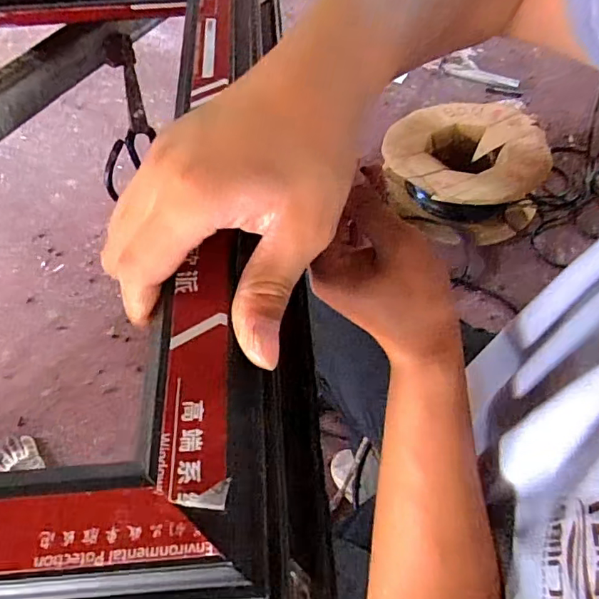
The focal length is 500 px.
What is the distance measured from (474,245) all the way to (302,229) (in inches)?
54.23

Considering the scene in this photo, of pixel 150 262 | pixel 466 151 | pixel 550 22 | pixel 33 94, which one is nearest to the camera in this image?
pixel 150 262

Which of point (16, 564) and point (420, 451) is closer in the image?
point (16, 564)

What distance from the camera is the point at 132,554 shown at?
0.162 metres

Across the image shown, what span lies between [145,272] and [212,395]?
5.7 cm

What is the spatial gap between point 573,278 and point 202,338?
0.254m

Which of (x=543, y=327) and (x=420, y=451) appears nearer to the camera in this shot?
(x=420, y=451)

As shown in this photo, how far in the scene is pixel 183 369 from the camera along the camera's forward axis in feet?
0.649

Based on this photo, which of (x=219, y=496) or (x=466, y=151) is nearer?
(x=219, y=496)

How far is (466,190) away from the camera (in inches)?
54.66

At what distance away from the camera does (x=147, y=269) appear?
203mm

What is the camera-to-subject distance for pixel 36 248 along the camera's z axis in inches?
59.41

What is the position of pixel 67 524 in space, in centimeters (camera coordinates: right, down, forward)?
(-7.7, 7.5, 16.7)

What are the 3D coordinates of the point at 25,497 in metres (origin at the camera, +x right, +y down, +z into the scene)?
(-0.094, 0.068, 0.171)

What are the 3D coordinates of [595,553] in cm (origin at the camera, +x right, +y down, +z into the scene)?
(13.5, 11.6, 22.8)

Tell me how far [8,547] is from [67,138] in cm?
192.5

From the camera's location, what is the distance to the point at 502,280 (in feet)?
4.638

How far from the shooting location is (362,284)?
1.016 ft

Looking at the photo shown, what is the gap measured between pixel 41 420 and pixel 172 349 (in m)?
1.212

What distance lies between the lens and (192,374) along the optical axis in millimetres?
197

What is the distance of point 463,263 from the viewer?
145.0 cm

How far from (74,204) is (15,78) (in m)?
1.238

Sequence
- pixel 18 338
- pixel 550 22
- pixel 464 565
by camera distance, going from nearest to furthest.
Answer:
pixel 464 565 < pixel 550 22 < pixel 18 338
